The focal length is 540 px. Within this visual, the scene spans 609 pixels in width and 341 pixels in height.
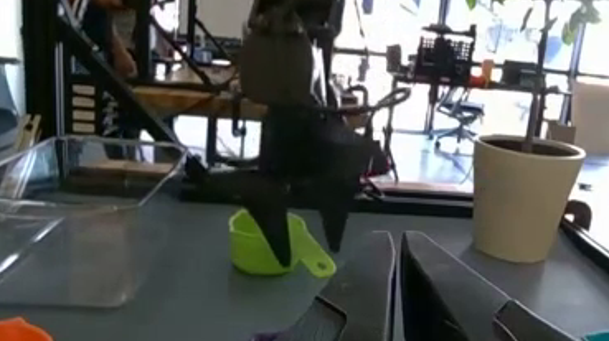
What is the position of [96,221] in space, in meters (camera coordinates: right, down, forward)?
(-0.172, 0.043, 0.468)

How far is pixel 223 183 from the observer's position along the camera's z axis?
0.477 m

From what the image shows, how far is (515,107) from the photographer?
396.3 cm

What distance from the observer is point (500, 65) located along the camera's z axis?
12.578 feet

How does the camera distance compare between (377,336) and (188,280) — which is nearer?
(377,336)

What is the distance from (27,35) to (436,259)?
779mm

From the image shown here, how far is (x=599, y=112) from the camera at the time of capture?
3.949 metres

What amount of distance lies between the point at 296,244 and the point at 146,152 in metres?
0.320

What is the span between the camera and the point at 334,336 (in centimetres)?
6.5

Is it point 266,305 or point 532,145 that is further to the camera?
point 532,145

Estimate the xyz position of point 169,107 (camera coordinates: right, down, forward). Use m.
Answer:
(-0.474, -0.222, 1.970)

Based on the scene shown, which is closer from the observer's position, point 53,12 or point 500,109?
point 53,12

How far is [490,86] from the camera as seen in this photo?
3.815 meters

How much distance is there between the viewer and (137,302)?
0.496 meters

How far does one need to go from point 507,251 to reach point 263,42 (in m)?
0.402

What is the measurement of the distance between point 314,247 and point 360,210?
0.805 ft

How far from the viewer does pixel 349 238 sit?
2.190 feet

